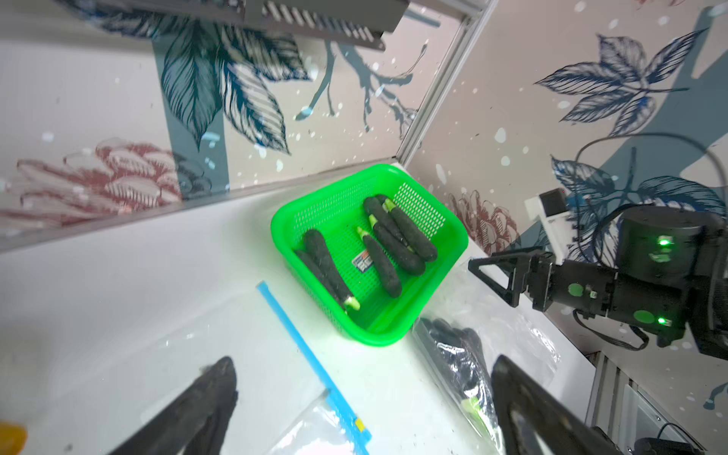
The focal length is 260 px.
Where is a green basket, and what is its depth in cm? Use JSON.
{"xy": [330, 211], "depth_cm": 52.0}
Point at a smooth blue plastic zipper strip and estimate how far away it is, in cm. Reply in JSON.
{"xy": [360, 436], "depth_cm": 34.6}
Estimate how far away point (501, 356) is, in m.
0.092
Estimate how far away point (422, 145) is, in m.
0.845
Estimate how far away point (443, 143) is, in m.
0.784
